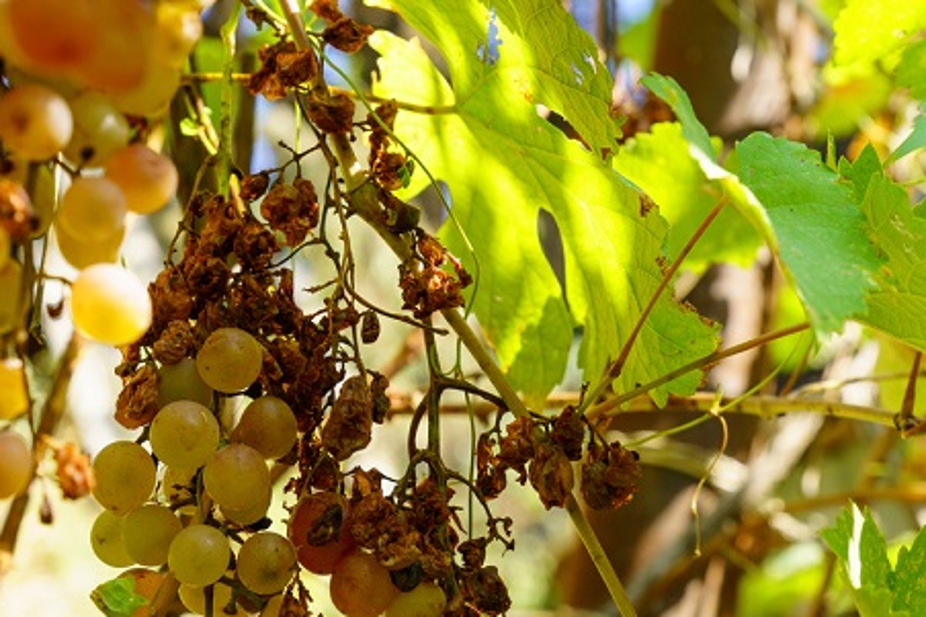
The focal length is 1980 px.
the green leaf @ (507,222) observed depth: 534 mm
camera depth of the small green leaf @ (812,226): 454 mm
